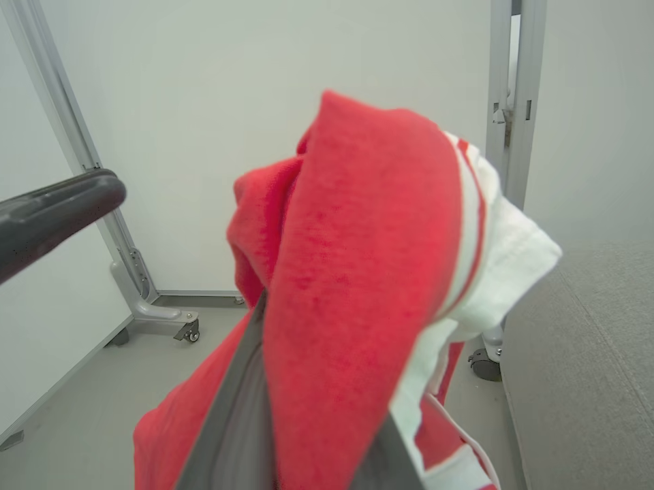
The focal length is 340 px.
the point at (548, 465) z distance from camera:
14.2 inches.
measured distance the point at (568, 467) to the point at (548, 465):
2.0 inches.
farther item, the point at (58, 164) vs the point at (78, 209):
The point at (58, 164).
